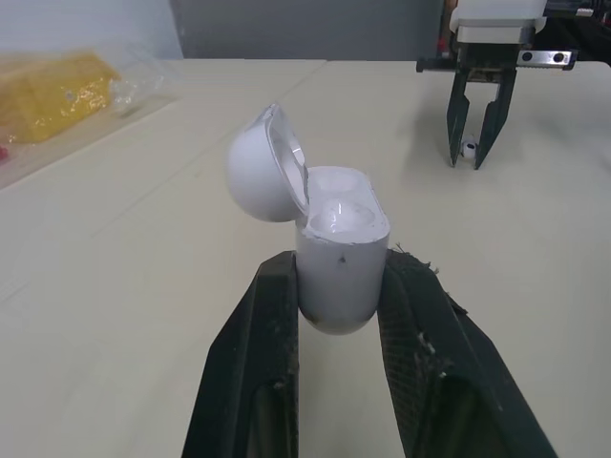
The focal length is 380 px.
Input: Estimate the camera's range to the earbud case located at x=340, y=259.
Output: 8 cm.
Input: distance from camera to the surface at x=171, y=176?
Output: 35 cm.
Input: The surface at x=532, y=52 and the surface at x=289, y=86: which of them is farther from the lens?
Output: The surface at x=289, y=86.
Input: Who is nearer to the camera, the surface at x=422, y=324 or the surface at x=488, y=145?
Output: The surface at x=422, y=324.
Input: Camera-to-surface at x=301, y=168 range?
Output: 9 cm.
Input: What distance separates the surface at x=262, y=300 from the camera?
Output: 7 cm.
